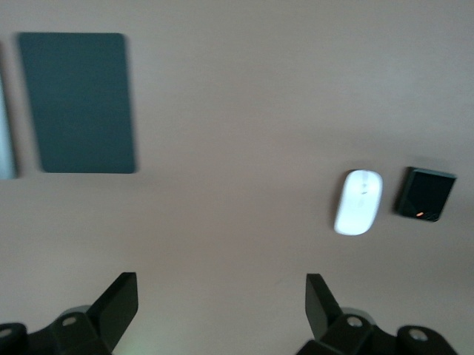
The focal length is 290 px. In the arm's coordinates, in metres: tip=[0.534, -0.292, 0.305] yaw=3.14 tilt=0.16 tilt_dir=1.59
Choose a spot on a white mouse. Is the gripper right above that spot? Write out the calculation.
White mouse: pixel (361, 196)
Going straight down, the gripper lands at: (232, 172)
Gap right in the picture ≈ 0.201 m
Gap up in the picture ≈ -0.036 m
Picture right, in the arm's axes = (cos(yaw), sin(yaw)) = (cos(3.14), sin(3.14)) = (-1.000, 0.002)
Picture up, in the arm's axes = (-sin(yaw), cos(yaw)) = (-0.002, -1.000)
Move = gap right × picture right + gap up × picture up = 0.201 × (-1.000, 0.002) + (-0.036) × (-0.002, -1.000) = (-0.201, 0.036) m
Target = tip + move = (0.534, -0.292) + (-0.201, 0.036) = (0.333, -0.256) m
Distance to move = √((-0.201)² + 0.036²) = 0.204 m
Lined up (within 0.02 m)? 0.204 ≥ 0.02, so no
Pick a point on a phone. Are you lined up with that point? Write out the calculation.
Phone: pixel (426, 188)
Going straight down, the gripper lands at: (232, 172)
Gap right in the picture ≈ 0.315 m
Gap up in the picture ≈ -0.030 m
Picture right, in the arm's axes = (cos(yaw), sin(yaw)) = (cos(3.14), sin(3.14)) = (-1.000, 0.002)
Picture up, in the arm's axes = (-sin(yaw), cos(yaw)) = (-0.002, -1.000)
Move = gap right × picture right + gap up × picture up = 0.315 × (-1.000, 0.002) + (-0.030) × (-0.002, -1.000) = (-0.315, 0.031) m
Target = tip + move = (0.534, -0.292) + (-0.315, 0.031) = (0.219, -0.261) m
Distance to move = √((-0.315)² + 0.031²) = 0.317 m
Lined up (within 0.02 m)? 0.317 ≥ 0.02, so no
